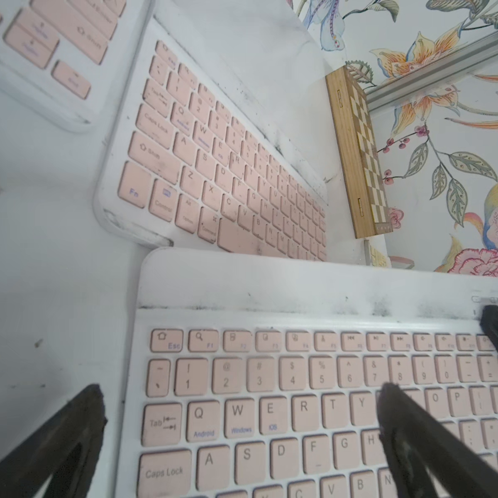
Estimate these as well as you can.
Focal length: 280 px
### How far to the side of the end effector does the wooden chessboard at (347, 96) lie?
15.4 cm right

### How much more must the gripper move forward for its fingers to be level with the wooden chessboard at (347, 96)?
around 39.6 cm

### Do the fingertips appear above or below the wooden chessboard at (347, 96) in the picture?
below

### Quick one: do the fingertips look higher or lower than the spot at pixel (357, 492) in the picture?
higher

